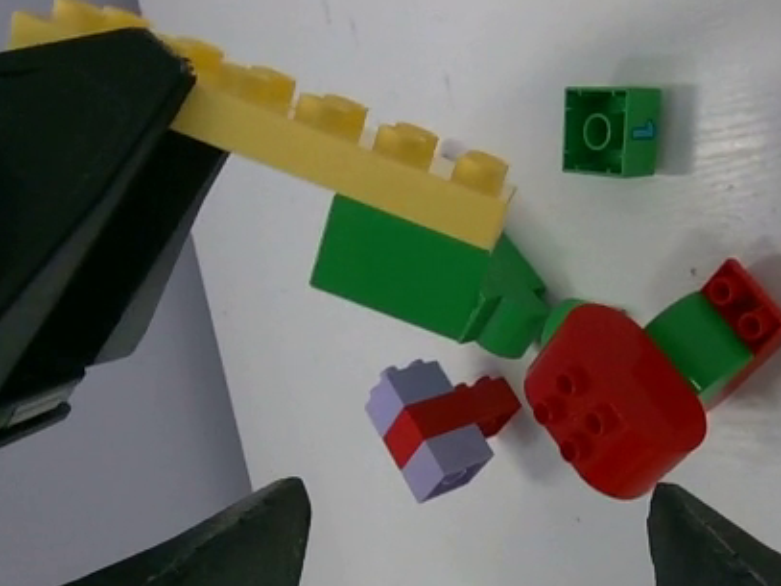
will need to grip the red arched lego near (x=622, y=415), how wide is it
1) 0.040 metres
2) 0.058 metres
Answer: 2) 0.058 metres
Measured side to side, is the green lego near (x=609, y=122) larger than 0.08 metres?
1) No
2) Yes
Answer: 1) No
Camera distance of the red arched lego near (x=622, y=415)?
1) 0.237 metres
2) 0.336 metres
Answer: 1) 0.237 metres
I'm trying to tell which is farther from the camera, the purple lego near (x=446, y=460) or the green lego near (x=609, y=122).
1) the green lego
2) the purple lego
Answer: 2) the purple lego
